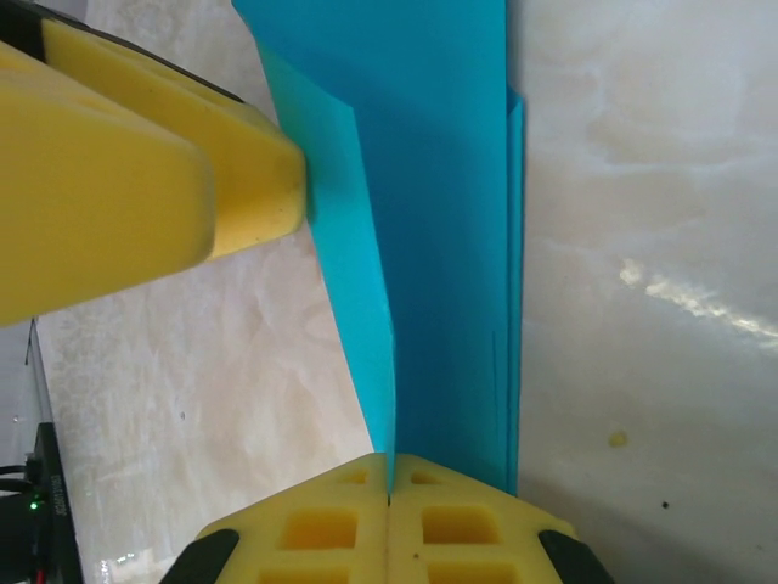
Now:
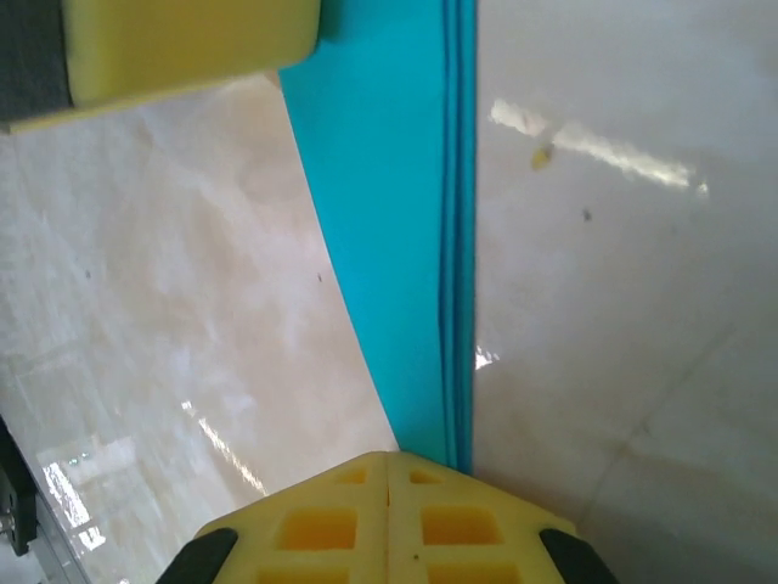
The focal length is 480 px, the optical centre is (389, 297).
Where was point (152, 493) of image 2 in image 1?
out of view
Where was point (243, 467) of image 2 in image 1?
out of view
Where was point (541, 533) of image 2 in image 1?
on the gripper
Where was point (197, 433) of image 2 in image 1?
out of view
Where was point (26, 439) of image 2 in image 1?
[89, 554]
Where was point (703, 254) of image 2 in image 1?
out of view
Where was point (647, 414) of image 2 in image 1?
out of view
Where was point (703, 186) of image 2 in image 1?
out of view
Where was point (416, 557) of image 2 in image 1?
on the gripper
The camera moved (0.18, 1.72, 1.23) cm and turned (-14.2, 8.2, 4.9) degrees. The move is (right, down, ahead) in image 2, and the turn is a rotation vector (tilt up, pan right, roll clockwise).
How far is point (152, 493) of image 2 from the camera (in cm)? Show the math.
Match in image 1: out of view, so can't triangulate
Depth ≈ 17.0 cm
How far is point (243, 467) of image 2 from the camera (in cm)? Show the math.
Match in image 1: out of view, so can't triangulate
Depth ≈ 12.8 cm
